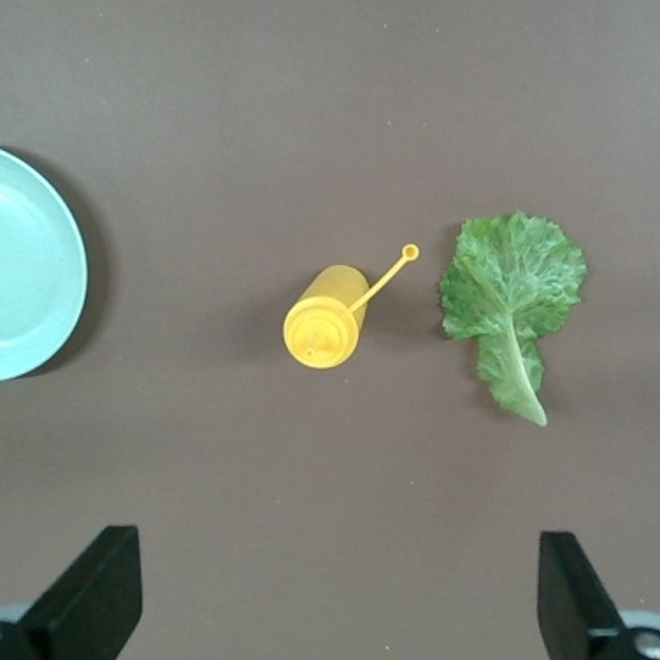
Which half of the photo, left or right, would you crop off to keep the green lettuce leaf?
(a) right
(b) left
(b)
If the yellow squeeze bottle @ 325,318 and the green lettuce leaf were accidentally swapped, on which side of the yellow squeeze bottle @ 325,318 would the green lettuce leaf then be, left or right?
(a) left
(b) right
(a)
